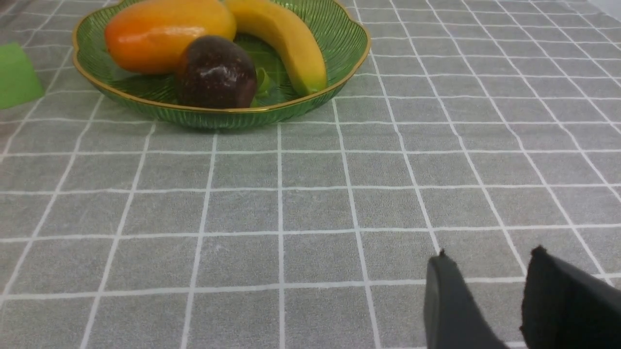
Taking depth into account, pixel 76,272 and pixel 89,250 are 1.5 cm apart.
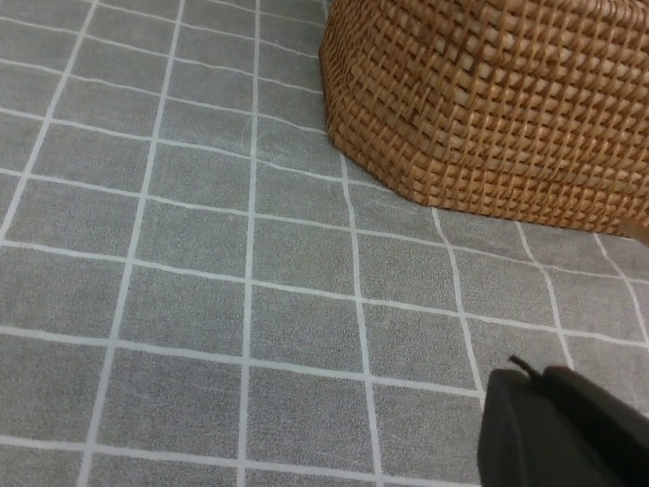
Taking depth into account, pixel 226,257 and pixel 335,407 are 7.7 cm apart.
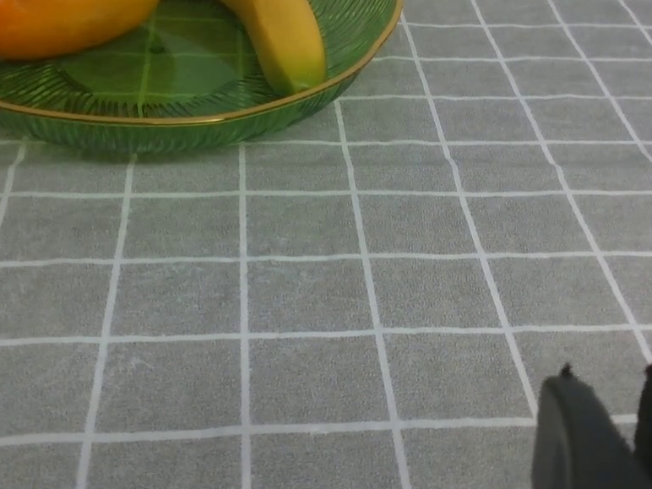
Taking depth into account, pixel 526,209 and pixel 243,46 are 18.1 cm apart.
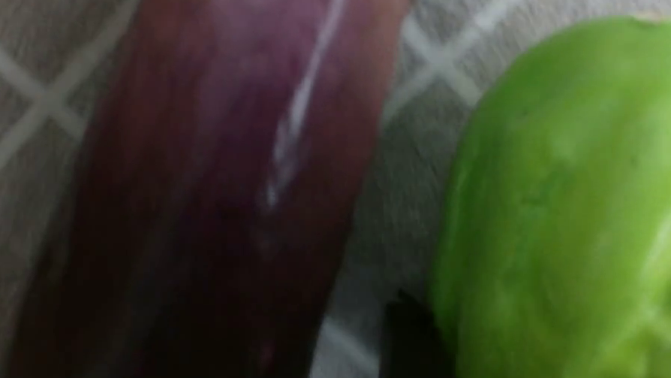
Taking depth into account, pixel 428,137 and pixel 642,321 are 4.5 cm apart.
